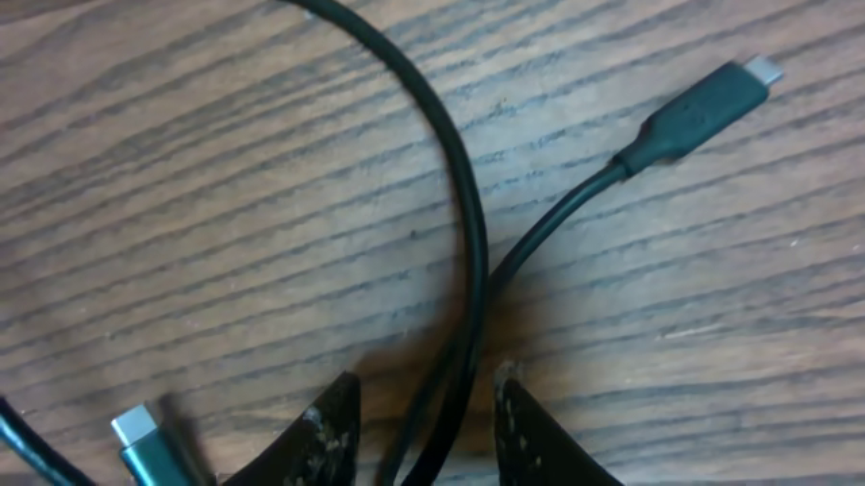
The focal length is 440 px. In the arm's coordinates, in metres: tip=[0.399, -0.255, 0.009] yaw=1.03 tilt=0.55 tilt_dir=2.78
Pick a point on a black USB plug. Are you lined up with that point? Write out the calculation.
Black USB plug: at (731, 92)
Spot straight below the gripper: (435, 385)
Error right in the picture ≈ 0.068 m
Error up in the picture ≈ 0.070 m
Picture right, in the arm's axes = (cos(yaw), sin(yaw)) = (cos(1.03), sin(1.03)) = (0.515, 0.857)
Picture up, in the arm's axes = (-sin(yaw), cos(yaw)) = (-0.857, 0.515)
Move = error right × picture right + error up × picture up = 0.068 × (0.515, 0.857) + 0.070 × (-0.857, 0.515) = (-0.025, 0.094) m
New position = tip + move = (0.399, -0.255) + (-0.025, 0.094) = (0.374, -0.161) m
Distance to move = √((-0.025)² + 0.094²) = 0.097 m
Lined up (within 0.02 m)? 0.097 ≥ 0.02, so no
